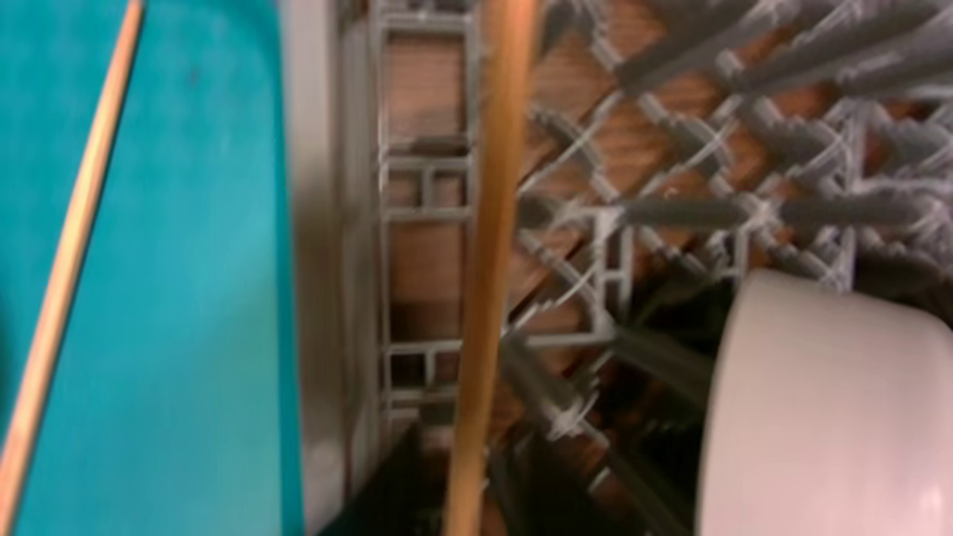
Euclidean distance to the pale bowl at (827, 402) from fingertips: 8.8 cm
